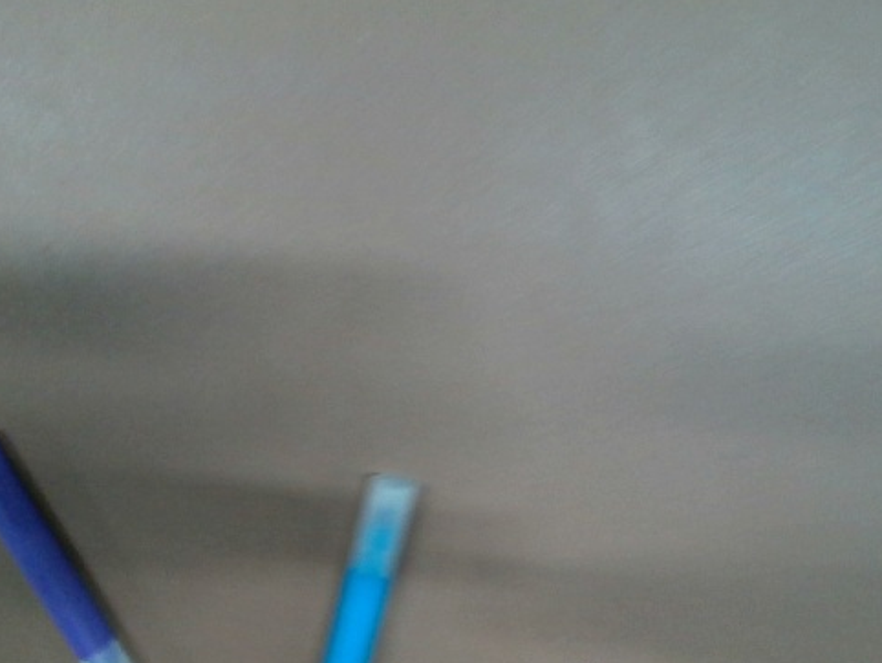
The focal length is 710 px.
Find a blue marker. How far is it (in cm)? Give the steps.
Pixel: (390, 495)
Edge pixels: (332, 628), (376, 640)
Span in the image = √((376 - 332)² + (640 - 628)²) = 46 px
Physical span ≈ 1.7 cm
Distance from the camera = focal length × physical span / span in the image = 710 × 1.7 / 46 = 26.2 cm
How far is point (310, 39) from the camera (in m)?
0.223
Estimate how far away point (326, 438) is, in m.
0.254
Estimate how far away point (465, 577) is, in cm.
26.4
